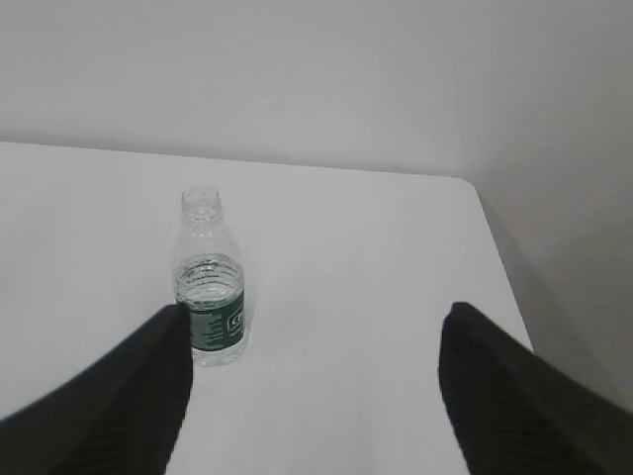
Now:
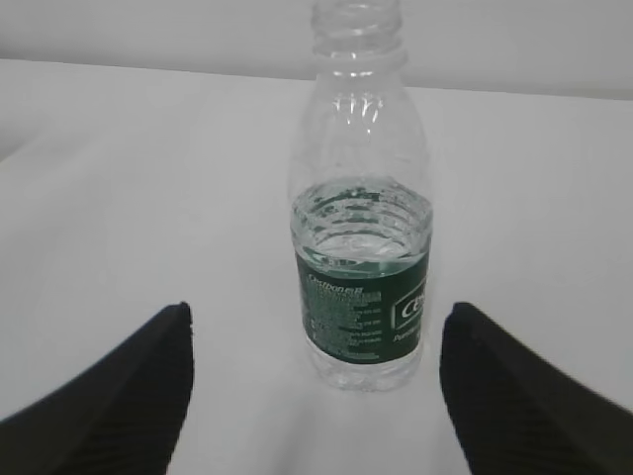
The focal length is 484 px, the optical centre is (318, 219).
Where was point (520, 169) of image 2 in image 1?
[308, 221]
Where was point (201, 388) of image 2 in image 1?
hidden
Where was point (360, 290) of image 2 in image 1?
[211, 314]
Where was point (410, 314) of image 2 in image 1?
[236, 322]
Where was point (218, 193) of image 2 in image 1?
[106, 250]
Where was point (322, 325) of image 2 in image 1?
[193, 334]
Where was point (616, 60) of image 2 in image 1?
[367, 144]
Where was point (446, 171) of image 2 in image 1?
[264, 225]
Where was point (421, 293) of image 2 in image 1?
[241, 311]
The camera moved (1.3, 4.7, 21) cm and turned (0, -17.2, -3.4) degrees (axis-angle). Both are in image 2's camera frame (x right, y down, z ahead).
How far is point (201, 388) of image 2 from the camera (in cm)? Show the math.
Match in image 1: hidden, so can't triangulate
Estimated depth ~ 24.8 cm
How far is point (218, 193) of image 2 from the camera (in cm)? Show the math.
Match in image 1: (106, 250)
Lens distortion: small
Corrected for the turn = (106, 250) rotated by (0, 17.2, 3.4) degrees = (262, 240)
Parallax in y = 240 - 193 = 47 px
Pixels from centre = 240 - 219 = 21 px
Depth = (focal length * move down - pixels from centre * move ahead) / parallax = (484 * 4.7 - 21 * 21) / 47 = (2274.8 - 441) / 47 = 1833.8 / 47 = 39.0 cm
